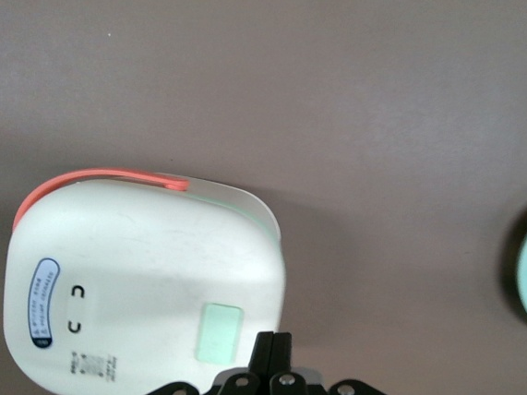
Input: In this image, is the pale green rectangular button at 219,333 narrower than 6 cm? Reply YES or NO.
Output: YES.
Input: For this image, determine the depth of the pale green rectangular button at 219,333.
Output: It's 23.6 cm away.
